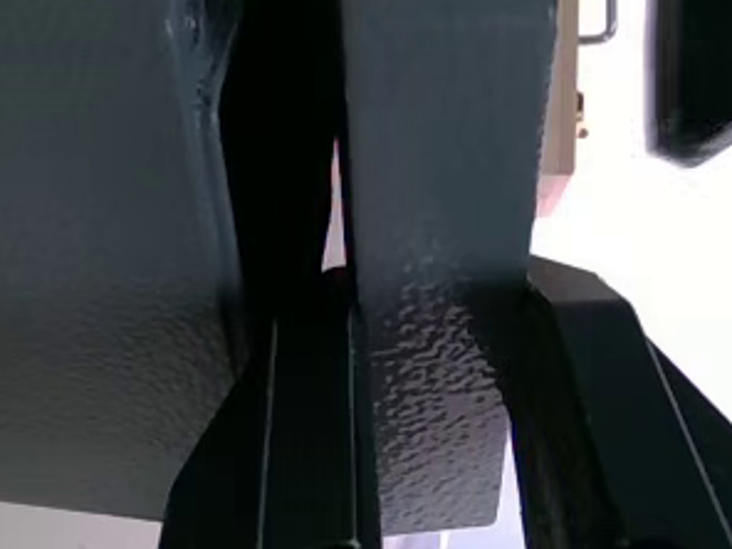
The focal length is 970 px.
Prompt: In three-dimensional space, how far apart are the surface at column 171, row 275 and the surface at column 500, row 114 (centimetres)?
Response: 3.1

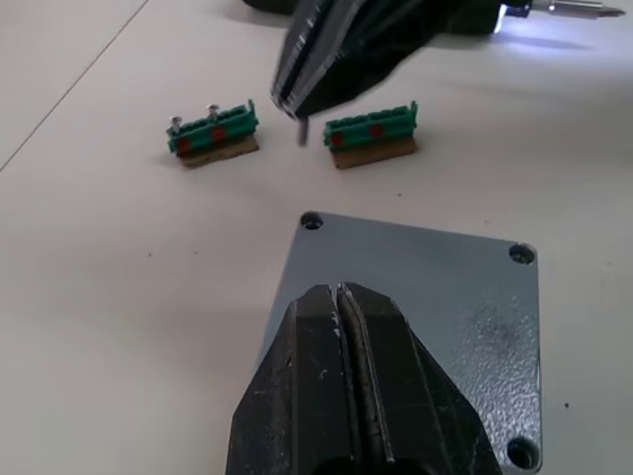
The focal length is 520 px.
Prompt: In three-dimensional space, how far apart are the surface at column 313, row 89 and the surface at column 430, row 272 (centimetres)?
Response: 6.6

